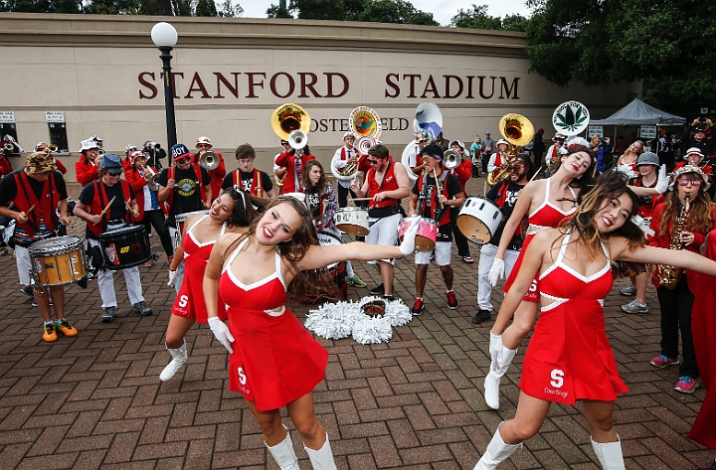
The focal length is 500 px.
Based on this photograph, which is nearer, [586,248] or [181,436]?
[586,248]

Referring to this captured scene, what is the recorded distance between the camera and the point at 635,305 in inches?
246

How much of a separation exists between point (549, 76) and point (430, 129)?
12351 mm

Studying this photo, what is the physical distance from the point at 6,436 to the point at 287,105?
739cm

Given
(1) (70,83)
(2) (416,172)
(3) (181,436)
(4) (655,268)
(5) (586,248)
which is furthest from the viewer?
(1) (70,83)

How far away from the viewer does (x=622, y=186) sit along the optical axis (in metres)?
2.83

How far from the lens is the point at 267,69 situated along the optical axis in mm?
18844

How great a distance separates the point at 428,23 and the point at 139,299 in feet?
177

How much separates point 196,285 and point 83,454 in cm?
145

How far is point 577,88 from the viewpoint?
23.5m

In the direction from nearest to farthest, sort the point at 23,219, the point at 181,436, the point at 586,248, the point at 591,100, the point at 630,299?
1. the point at 586,248
2. the point at 181,436
3. the point at 23,219
4. the point at 630,299
5. the point at 591,100

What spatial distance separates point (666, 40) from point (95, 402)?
59.5ft

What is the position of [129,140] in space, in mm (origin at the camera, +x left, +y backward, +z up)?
(8304, -18344, 3437)

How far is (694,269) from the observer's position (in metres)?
2.88

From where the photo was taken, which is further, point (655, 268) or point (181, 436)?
point (655, 268)

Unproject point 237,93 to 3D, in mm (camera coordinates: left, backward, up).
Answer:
(4501, -18781, 5261)

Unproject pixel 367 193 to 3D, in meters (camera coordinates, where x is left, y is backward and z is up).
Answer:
(-0.13, -7.02, 0.58)

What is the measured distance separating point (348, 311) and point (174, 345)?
2134mm

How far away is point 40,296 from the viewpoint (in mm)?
5621

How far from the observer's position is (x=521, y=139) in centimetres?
833

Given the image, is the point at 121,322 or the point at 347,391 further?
the point at 121,322

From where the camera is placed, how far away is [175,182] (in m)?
7.17

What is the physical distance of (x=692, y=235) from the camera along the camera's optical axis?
4082 mm
